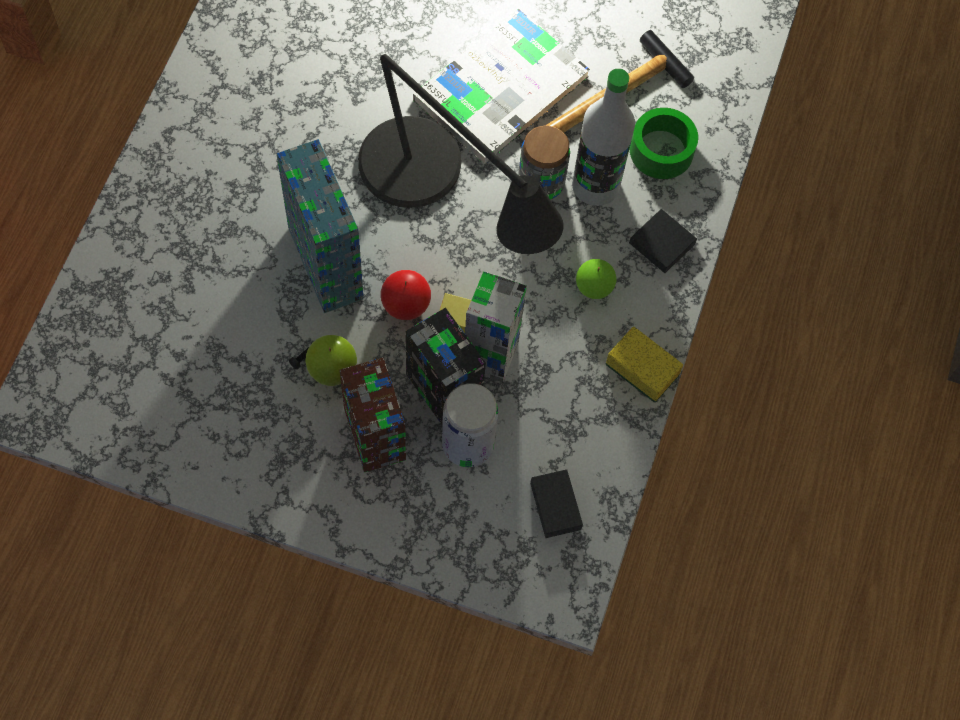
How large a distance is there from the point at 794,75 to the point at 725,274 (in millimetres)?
535

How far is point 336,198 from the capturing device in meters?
2.165

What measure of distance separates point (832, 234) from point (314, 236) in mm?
1537

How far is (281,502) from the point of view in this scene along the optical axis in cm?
222.2

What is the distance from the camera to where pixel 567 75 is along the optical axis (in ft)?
8.208

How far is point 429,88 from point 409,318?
41.2 cm

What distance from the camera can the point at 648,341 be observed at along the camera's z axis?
2.301 m

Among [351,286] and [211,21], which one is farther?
[211,21]

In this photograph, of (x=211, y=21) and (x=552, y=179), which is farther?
(x=211, y=21)

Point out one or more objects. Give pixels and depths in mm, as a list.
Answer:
- jar (546, 158): 2335 mm
- hammer (636, 78): 2502 mm

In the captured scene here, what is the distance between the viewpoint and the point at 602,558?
7.239 feet

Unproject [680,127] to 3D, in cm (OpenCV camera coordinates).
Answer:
(31.8, -36.9, 246.2)

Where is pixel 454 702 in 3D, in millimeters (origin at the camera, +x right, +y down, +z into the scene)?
(-48, 639, 2892)

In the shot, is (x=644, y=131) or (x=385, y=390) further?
(x=644, y=131)

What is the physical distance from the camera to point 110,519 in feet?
9.868

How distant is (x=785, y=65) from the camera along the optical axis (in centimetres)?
348.5

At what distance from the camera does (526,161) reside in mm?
2352

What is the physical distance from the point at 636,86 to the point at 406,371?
62.5cm
